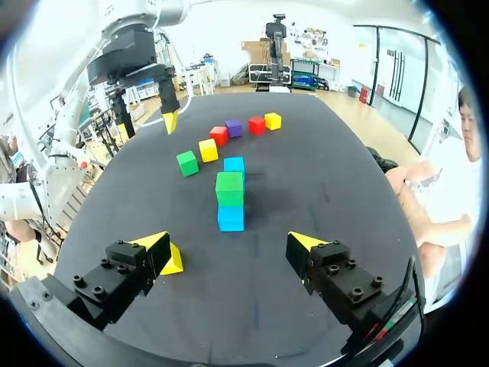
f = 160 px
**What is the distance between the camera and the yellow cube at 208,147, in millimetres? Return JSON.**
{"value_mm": 288}

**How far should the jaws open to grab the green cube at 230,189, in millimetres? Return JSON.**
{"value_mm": 30}

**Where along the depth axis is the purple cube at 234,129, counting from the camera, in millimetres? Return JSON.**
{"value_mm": 344}

